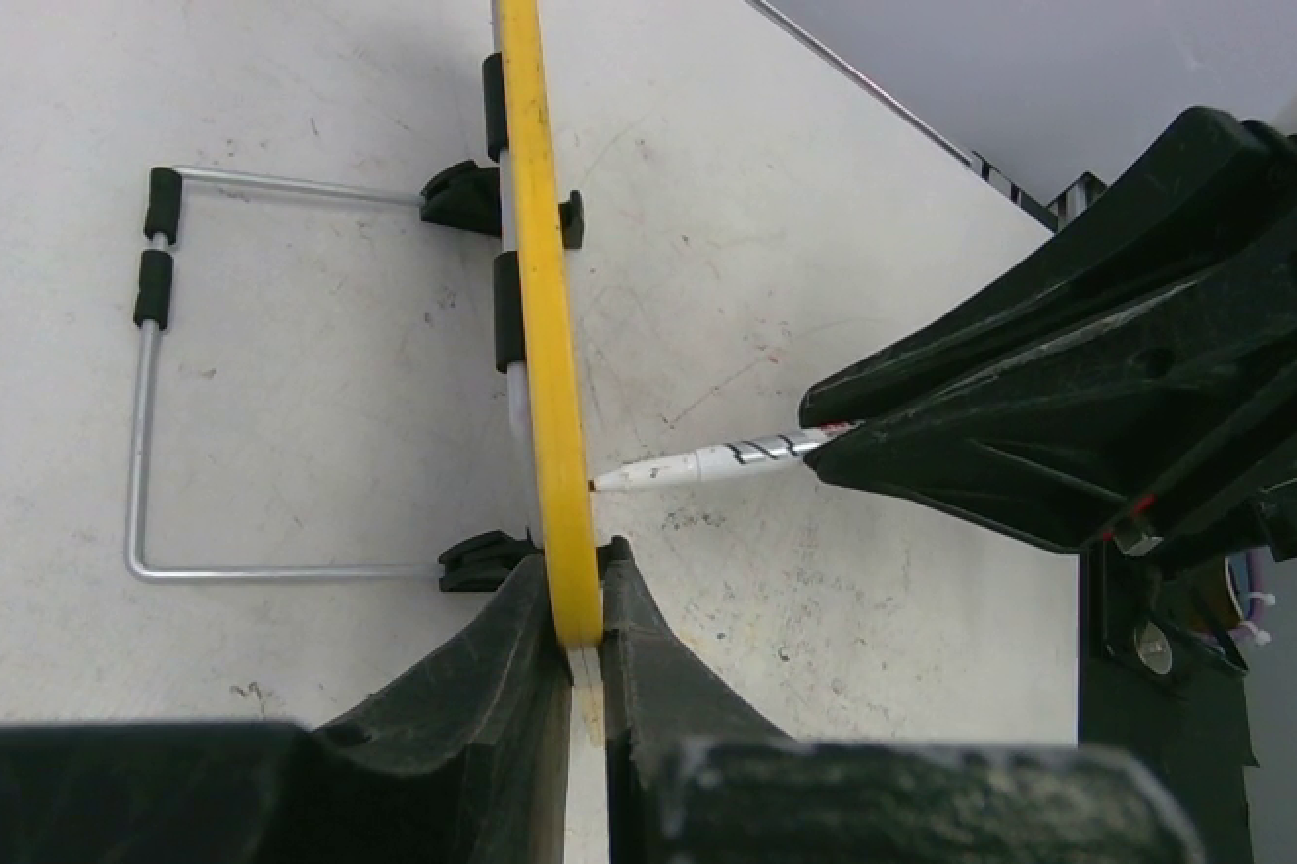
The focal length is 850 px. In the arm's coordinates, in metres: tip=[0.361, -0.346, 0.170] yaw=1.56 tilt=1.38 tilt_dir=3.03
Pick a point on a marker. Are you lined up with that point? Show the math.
Marker: at (741, 459)
Going straight down, the gripper lands at: (380, 728)
Error right in the image ~ 0.062 m
Error up in the image ~ 0.057 m
Image right, in the arm's axes = (cos(yaw), sin(yaw)) = (cos(1.56), sin(1.56)) = (0.011, 1.000)
Image up, in the arm's axes = (-sin(yaw), cos(yaw)) = (-1.000, 0.011)
Move = error right * image right + error up * image up = 0.062 * (0.011, 1.000) + 0.057 * (-1.000, 0.011) = (-0.056, 0.063) m
New position = tip + move = (0.361, -0.346) + (-0.056, 0.063) = (0.305, -0.283) m
Length of the move = sqrt((-0.056)**2 + 0.063**2) = 0.084 m
Lined up (within 0.02 m)? 0.084 >= 0.02, so no
